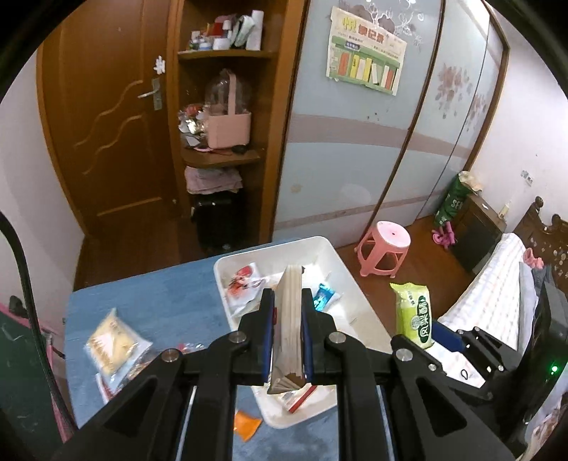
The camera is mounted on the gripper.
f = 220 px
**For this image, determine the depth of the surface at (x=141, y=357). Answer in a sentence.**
It's about 28.5 centimeters away.

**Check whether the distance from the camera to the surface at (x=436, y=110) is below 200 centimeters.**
Yes

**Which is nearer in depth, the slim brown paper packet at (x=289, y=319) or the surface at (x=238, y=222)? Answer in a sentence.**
The slim brown paper packet at (x=289, y=319) sits closer.

